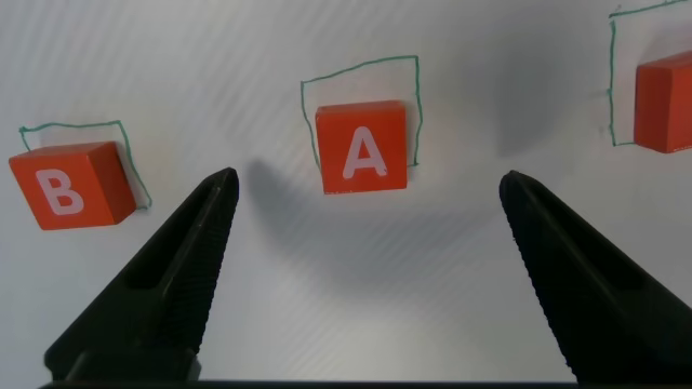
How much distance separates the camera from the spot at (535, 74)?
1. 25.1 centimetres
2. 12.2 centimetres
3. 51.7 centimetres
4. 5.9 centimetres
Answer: 2
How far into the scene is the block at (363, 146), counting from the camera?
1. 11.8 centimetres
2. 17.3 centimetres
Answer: 1
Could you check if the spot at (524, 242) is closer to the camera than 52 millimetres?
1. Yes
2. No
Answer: 2
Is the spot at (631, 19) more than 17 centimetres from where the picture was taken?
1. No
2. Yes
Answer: 1
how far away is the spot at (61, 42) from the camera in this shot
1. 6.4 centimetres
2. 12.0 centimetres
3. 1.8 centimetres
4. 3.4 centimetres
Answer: 2
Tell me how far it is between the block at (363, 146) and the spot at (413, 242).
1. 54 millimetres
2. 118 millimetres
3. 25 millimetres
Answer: 1
